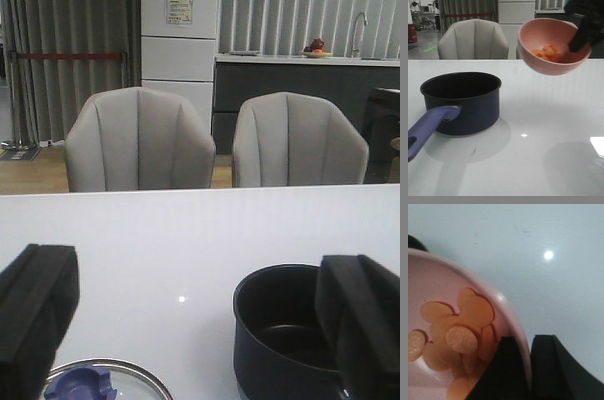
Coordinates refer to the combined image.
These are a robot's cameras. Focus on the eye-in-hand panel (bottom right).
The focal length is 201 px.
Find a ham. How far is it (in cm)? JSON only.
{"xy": [456, 339], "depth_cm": 14.0}
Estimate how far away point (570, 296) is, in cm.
29.6
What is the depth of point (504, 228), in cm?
36.7
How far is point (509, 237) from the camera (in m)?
0.358
